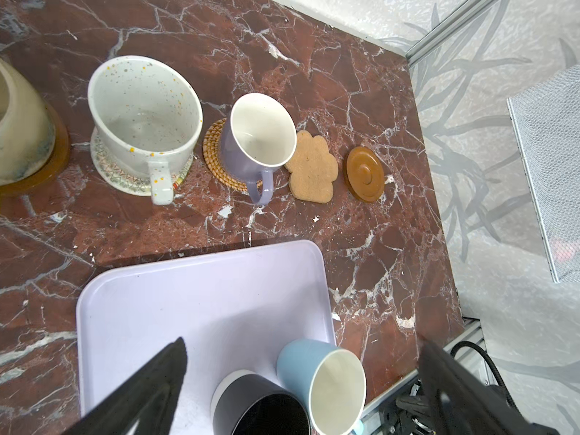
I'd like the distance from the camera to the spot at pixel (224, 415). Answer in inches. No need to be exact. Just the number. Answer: 10
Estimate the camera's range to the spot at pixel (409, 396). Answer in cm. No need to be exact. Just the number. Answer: 43
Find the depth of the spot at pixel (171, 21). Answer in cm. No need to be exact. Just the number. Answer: 36
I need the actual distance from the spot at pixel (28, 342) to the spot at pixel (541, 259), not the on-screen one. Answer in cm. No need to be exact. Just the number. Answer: 86
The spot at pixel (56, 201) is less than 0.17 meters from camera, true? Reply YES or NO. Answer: NO
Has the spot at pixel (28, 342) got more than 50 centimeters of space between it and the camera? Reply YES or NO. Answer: NO
